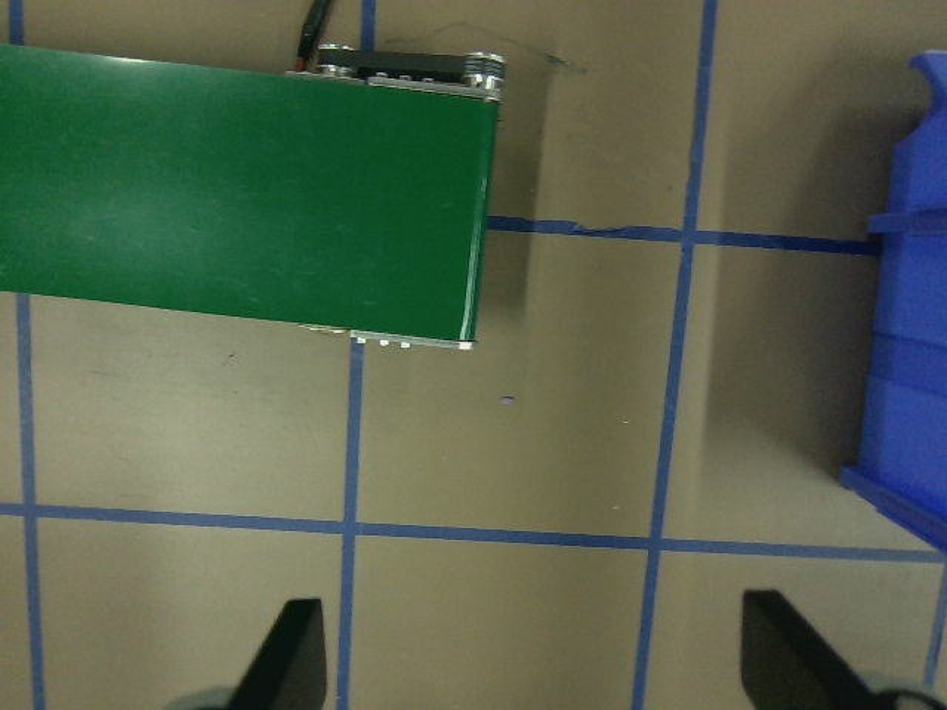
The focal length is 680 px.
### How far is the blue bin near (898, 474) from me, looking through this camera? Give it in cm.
47.2 cm

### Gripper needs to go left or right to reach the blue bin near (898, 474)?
right

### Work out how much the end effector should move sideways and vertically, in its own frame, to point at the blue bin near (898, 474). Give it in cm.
right by 27.9 cm, down by 5.3 cm

